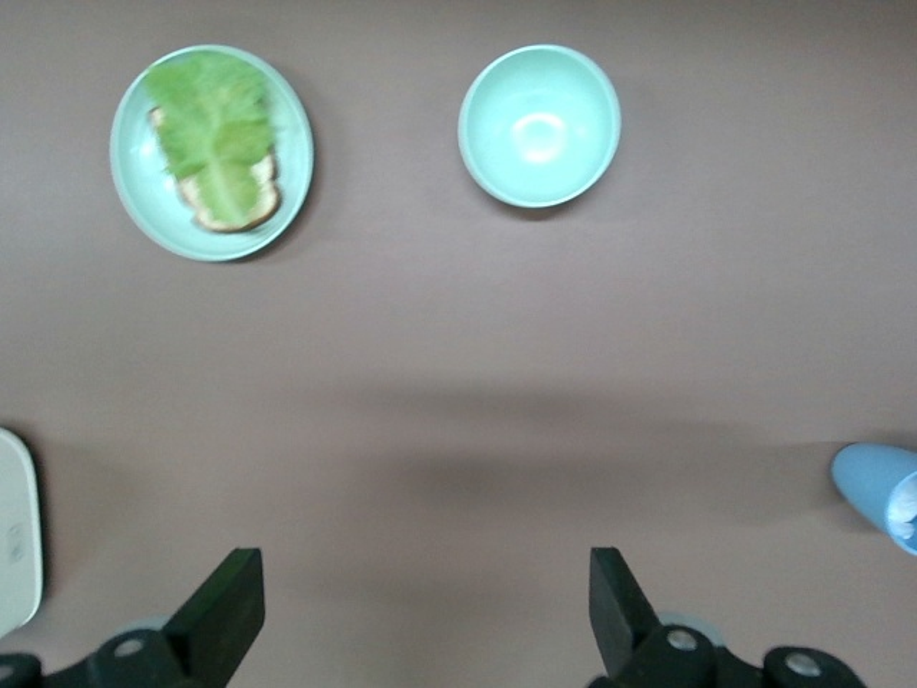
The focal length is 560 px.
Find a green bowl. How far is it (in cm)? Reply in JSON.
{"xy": [539, 121], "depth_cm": 51.8}
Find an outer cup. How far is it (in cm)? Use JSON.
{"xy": [874, 473], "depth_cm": 48.6}
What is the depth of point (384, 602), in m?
0.61
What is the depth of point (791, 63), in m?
0.50
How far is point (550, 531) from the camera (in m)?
0.58
